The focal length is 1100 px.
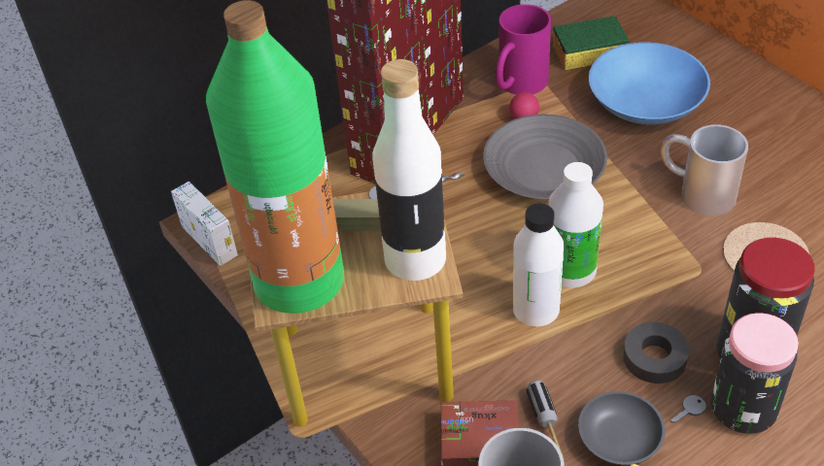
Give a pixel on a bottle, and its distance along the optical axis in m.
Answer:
(577, 223), 1.192 m

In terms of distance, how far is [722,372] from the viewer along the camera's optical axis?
1.093 m

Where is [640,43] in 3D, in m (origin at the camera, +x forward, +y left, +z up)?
(1.503, -0.313, 0.260)

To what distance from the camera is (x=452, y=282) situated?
104.5 cm

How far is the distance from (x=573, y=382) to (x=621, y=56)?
527 mm

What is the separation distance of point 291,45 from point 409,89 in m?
0.835

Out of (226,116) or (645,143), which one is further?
(645,143)

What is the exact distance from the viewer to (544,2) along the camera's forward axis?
3.189 metres

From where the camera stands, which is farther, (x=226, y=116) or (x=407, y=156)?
(x=407, y=156)

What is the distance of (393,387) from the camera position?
46.96 inches

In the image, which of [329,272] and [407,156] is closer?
[407,156]

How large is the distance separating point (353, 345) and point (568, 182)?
0.989 ft

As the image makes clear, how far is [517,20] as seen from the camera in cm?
149.2

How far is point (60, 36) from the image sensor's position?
1.433 meters

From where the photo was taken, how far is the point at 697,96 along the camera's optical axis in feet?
4.757

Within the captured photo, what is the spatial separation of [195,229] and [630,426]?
56.1cm

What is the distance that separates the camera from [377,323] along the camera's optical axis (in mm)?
1253

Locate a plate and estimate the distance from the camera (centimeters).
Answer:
(541,153), 142.0 centimeters

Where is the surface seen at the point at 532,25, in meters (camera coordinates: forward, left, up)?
(1.495, -0.164, 0.282)
